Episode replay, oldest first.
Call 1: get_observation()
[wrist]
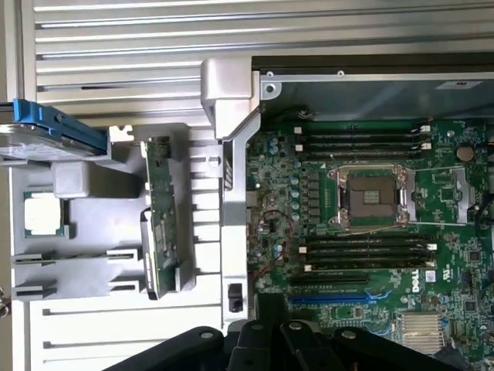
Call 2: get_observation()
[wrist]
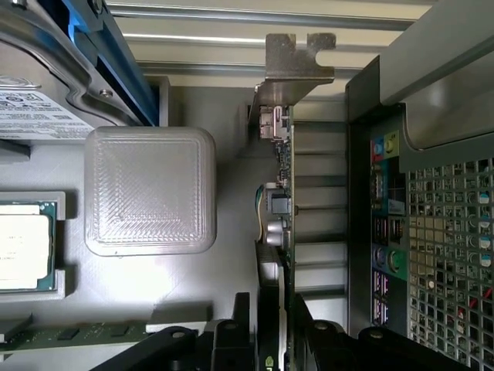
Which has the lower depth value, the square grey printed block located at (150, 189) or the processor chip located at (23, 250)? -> the square grey printed block
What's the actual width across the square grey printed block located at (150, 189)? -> 2.8 cm
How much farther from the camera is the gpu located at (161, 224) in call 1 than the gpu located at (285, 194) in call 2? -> 18.1 cm
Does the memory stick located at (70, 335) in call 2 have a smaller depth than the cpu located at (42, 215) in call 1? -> yes
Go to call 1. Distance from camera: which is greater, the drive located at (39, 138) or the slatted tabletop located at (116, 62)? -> the slatted tabletop
